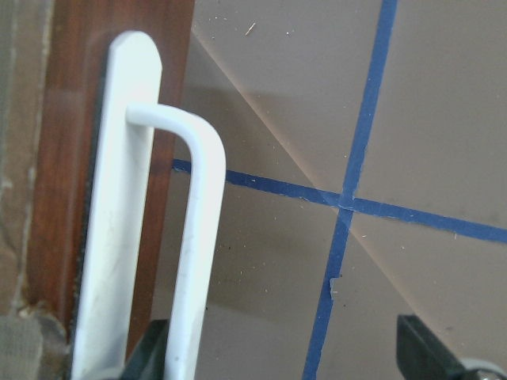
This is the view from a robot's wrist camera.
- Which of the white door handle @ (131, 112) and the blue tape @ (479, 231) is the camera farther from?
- I'd go with the blue tape.
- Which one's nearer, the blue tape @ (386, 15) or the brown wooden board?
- It's the brown wooden board.
